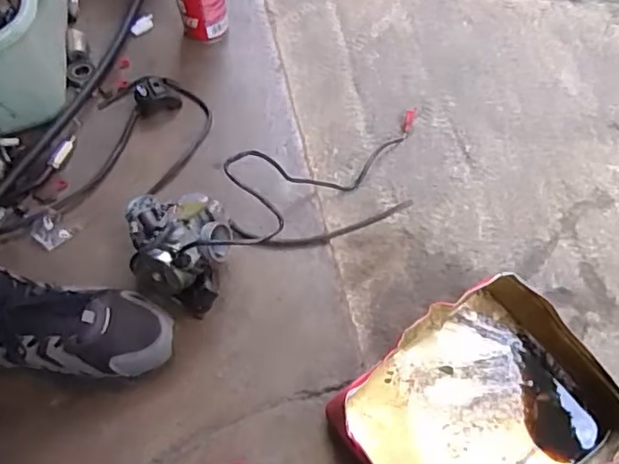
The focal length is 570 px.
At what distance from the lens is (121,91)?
853 mm

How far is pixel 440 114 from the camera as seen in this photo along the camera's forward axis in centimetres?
85.8

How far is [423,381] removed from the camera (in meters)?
0.619

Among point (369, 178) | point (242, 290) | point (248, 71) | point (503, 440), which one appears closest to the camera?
point (503, 440)

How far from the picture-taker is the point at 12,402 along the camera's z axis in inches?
24.41

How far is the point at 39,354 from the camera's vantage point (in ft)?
1.890

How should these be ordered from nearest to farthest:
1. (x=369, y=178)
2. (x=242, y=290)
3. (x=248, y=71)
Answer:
(x=242, y=290)
(x=369, y=178)
(x=248, y=71)

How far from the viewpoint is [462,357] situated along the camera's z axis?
64.0 cm

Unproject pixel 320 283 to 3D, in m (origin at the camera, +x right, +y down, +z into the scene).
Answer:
(0.015, 0.063, 0.678)

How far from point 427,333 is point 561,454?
0.195 metres

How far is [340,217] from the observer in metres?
0.732

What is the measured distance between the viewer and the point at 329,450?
1.874 feet

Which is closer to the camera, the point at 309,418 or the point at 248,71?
the point at 309,418

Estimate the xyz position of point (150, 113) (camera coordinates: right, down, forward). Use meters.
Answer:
(-0.215, -0.159, 0.821)

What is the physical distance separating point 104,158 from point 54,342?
11.93 inches

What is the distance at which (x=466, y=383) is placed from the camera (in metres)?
0.624

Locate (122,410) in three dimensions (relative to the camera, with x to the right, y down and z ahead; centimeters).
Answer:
(-19.7, 19.2, 61.3)

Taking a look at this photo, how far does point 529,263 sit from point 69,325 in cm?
54.7

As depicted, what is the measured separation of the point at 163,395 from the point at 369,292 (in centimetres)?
25.9

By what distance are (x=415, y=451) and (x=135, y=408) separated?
301 mm

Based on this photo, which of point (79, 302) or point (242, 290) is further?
point (242, 290)

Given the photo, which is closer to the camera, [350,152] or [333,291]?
[333,291]

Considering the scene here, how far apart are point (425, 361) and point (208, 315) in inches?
9.90
